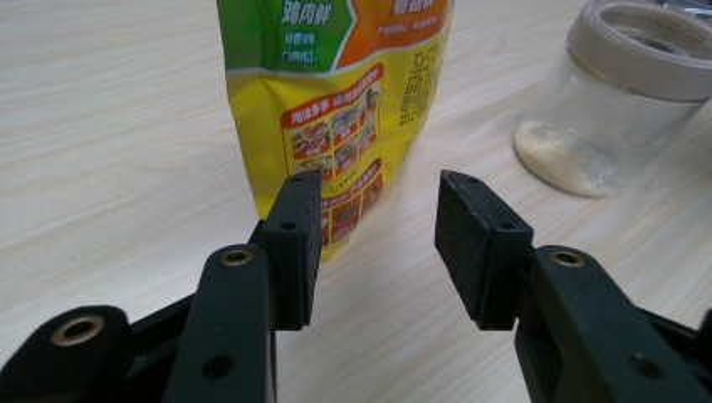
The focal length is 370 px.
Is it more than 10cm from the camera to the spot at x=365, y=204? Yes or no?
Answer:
Yes.
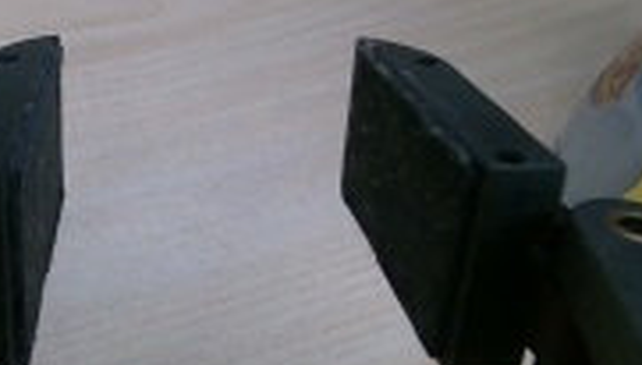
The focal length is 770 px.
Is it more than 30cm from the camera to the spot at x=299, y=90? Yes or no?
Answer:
No.
